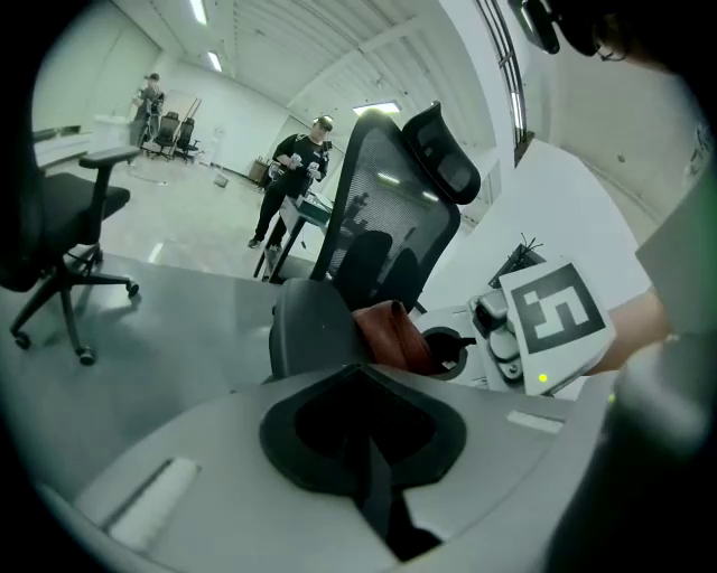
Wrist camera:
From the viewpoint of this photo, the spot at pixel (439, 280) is 2474 mm away.
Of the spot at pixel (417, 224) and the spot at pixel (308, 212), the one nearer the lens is the spot at pixel (417, 224).
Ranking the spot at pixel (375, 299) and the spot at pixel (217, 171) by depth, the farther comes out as the spot at pixel (217, 171).
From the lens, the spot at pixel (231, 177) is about 3502 mm away.
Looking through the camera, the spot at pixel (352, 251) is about 387 mm away.
